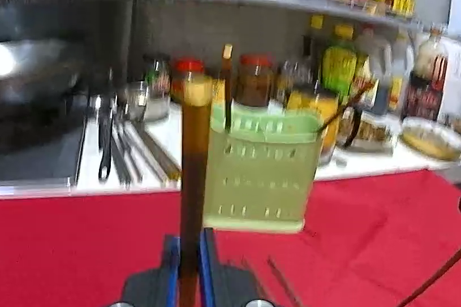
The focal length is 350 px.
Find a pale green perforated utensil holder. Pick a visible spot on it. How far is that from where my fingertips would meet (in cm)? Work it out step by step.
Where the fingertips would meet: at (184, 252), depth ≈ 13.1 cm
Pale green perforated utensil holder: at (262, 166), depth ≈ 39.1 cm
Ahead = object depth - fingertip depth = 39.1 - 13.1 = 26.0 cm
Right of the fingertips ≈ 8.9 cm
Down from the fingertips ≈ -2.9 cm
Straight-line distance = √(ahead² + right² + down²) = √(26.0² + 8.9² + (-2.9)²) = 27.6 cm
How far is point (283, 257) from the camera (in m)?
0.382
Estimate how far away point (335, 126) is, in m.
0.565
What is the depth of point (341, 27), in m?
0.837
